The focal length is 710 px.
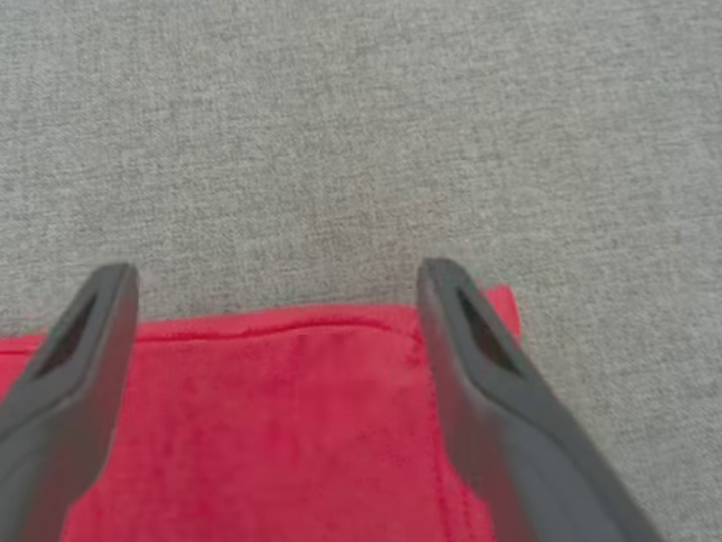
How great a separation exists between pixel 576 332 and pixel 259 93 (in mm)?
99

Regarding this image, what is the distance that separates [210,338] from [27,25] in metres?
0.105

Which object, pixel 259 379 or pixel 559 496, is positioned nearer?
pixel 559 496

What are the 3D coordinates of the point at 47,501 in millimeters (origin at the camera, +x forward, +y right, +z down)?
(73, -34, 25)

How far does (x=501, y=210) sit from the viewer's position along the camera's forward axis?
17.6cm

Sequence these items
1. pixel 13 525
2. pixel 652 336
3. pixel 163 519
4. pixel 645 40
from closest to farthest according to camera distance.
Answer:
pixel 13 525 → pixel 163 519 → pixel 652 336 → pixel 645 40

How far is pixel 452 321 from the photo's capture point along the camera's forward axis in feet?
0.314

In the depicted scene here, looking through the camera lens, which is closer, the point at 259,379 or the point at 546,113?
the point at 259,379

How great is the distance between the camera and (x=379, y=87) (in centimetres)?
18.4

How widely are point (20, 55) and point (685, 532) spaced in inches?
7.94

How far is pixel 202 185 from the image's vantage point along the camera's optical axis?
0.571ft

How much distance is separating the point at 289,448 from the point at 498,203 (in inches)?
3.05

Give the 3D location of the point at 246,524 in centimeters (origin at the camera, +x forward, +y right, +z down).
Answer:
(15.0, -2.5, 5.4)

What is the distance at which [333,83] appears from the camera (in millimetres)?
184

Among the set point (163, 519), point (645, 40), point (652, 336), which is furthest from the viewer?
point (645, 40)

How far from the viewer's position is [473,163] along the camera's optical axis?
0.179m

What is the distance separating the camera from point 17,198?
0.171 meters

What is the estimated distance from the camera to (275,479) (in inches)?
5.98

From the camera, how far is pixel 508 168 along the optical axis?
179 millimetres

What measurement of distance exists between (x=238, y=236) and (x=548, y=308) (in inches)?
2.99

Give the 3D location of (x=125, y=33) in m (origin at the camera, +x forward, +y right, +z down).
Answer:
(0.186, -0.064, -0.065)

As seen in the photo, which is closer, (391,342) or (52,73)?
(391,342)

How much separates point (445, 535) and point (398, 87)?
10.9 centimetres
